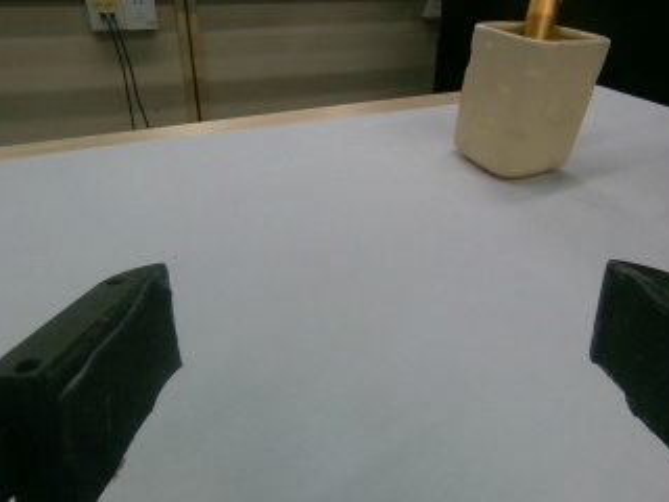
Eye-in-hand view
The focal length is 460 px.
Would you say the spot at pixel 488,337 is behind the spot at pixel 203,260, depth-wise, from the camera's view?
Nope
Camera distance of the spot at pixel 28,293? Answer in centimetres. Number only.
24.0
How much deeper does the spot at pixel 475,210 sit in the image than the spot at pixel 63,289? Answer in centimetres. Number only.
9.2
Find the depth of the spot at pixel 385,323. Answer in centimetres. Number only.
23.4
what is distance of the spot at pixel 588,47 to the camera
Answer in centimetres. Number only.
32.7
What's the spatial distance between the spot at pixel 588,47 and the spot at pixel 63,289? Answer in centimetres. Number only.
38.0
